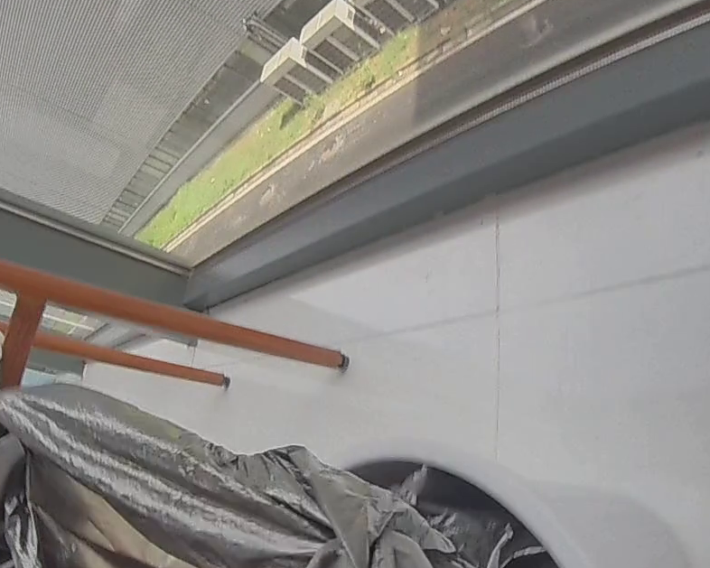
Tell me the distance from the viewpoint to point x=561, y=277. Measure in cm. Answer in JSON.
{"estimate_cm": 43.7}
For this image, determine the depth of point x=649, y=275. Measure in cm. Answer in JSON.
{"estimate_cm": 36.8}
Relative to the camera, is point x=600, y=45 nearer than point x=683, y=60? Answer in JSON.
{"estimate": false}
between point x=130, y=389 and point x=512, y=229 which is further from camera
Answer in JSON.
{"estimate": "point x=130, y=389"}
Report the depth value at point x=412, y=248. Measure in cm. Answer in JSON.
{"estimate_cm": 61.3}
